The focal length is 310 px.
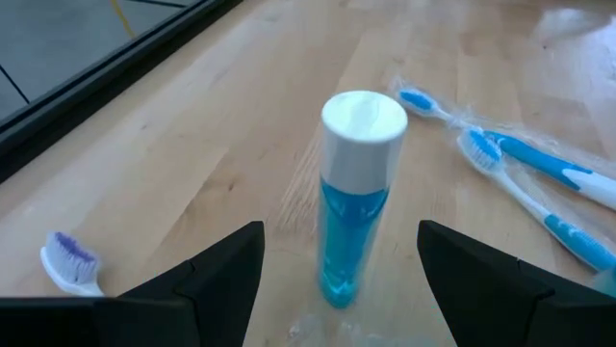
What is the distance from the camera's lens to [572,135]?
0.213 metres

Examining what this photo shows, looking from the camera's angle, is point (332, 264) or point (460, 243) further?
point (332, 264)

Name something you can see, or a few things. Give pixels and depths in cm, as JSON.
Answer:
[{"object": "white cap", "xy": [362, 145], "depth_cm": 7.6}]

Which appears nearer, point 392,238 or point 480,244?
point 480,244

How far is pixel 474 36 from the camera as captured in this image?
31.6 cm

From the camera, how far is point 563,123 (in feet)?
0.726

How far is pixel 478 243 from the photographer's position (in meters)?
0.084

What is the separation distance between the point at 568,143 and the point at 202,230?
23.9cm

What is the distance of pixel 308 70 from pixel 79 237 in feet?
0.659

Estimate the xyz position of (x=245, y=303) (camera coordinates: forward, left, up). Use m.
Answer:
(0.086, 0.018, -0.035)

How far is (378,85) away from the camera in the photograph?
253mm

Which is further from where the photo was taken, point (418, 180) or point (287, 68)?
point (287, 68)

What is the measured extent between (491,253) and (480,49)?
0.286 metres

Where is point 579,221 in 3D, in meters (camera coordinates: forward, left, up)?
(0.164, -0.143, -0.024)

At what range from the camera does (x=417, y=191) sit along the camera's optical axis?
17.9 centimetres

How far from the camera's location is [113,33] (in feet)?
7.223

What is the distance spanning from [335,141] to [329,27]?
0.288 m

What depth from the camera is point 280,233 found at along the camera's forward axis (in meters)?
0.160
